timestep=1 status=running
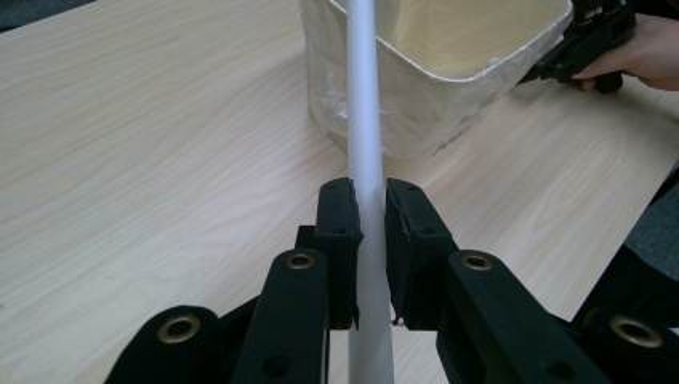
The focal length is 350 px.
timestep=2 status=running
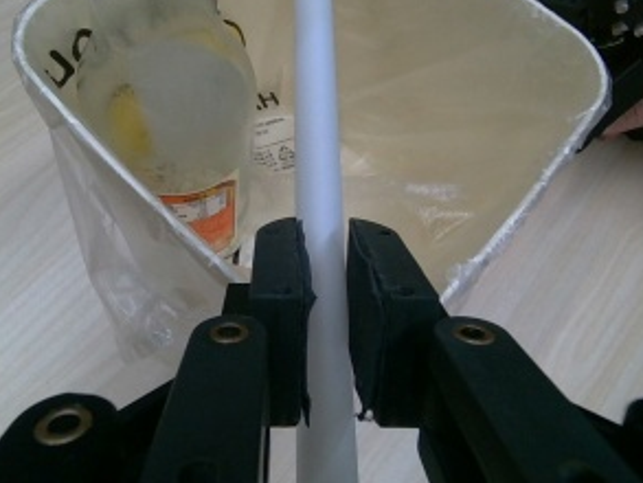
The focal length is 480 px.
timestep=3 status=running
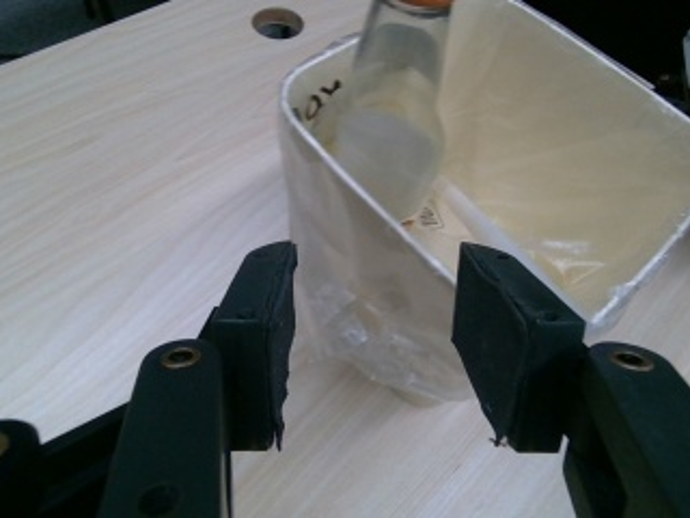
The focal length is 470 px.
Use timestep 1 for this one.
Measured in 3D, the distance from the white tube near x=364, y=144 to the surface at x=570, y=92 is 414 mm.
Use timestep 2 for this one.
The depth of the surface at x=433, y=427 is 78 mm.
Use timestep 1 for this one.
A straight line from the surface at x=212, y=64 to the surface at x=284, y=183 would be 176 mm long.
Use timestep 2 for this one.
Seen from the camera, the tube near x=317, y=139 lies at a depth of 127 mm.
